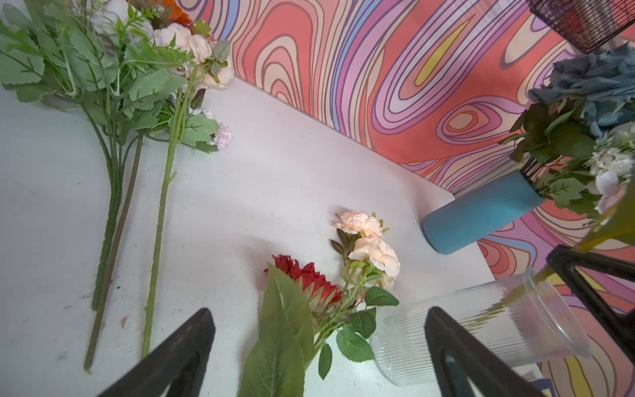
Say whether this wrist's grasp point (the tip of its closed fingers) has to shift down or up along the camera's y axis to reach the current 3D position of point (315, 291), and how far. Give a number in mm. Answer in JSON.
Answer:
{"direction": "down", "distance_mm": 42}

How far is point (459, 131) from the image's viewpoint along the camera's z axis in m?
0.64

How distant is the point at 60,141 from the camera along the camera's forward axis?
8.82 inches

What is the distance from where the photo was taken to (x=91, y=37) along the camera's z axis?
196 mm

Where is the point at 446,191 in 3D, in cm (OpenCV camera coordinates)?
(44.1, -1.2, 77.5)

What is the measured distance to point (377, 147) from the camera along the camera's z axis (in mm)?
656

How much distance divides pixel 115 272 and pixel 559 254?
0.40 metres

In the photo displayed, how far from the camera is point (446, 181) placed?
0.80 meters

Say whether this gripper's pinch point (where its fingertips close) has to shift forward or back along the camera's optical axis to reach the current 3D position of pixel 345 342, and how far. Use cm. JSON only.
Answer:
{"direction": "forward", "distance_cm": 14.0}

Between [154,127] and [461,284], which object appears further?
[461,284]

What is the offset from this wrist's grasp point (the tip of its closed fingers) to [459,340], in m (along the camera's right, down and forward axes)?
(0.046, -0.007, -0.022)

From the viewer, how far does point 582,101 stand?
0.33 m

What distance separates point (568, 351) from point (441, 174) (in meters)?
0.65

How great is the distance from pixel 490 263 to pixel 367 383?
2.117 feet

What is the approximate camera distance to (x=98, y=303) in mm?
180

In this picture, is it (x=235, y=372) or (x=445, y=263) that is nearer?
(x=235, y=372)

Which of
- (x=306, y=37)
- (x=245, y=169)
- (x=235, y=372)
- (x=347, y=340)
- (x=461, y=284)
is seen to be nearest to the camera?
(x=235, y=372)

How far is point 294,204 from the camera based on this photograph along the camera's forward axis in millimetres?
355

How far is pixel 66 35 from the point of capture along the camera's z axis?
7.61 inches

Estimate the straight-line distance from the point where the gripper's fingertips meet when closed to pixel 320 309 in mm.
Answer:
157

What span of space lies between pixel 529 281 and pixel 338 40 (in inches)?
18.43

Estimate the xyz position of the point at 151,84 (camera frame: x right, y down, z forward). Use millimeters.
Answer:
(-185, -113, 243)

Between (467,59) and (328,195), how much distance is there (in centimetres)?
43.3

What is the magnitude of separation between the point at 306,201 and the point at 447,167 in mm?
588

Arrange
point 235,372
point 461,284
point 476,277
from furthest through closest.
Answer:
1. point 476,277
2. point 461,284
3. point 235,372

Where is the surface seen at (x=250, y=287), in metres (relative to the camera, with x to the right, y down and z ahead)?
(-0.080, 0.099, 0.254)

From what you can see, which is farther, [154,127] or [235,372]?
[154,127]
